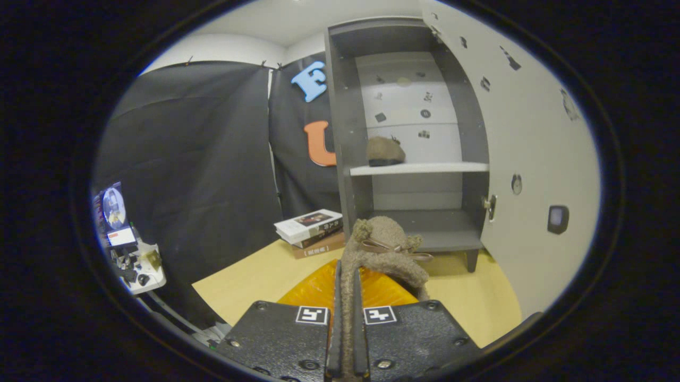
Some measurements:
Q1. which is deeper the white shelf located at [420, 169] or the cabinet located at [346, 132]
A1. the cabinet

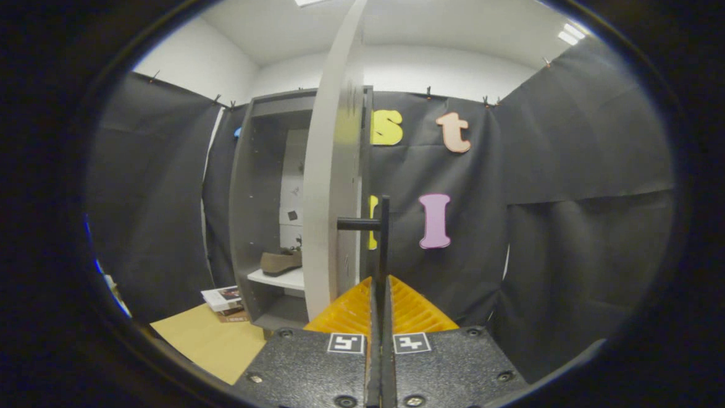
Q2. which is deeper the point at [445, 253] or the grey shoe cabinet located at [255, 211]
A2. the point at [445, 253]

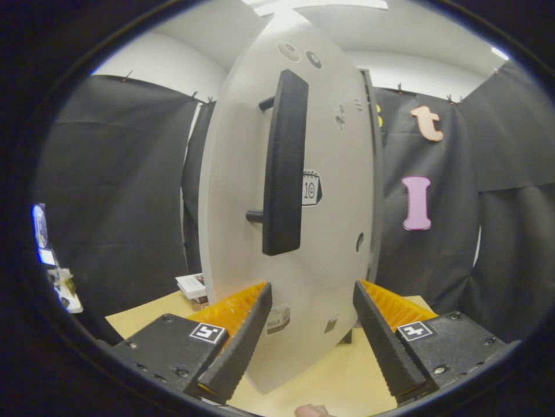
Q3. which is deeper the point at [421, 158] or the square black-and-white marker located at [207, 333]
A3. the point at [421, 158]

